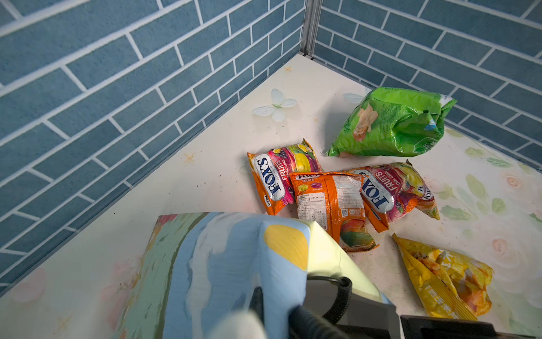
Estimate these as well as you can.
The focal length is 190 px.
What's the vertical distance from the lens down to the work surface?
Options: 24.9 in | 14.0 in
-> 14.0 in
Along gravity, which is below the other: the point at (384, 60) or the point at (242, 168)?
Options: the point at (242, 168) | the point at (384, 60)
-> the point at (242, 168)
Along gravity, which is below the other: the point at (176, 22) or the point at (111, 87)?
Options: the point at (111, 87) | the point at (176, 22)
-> the point at (111, 87)
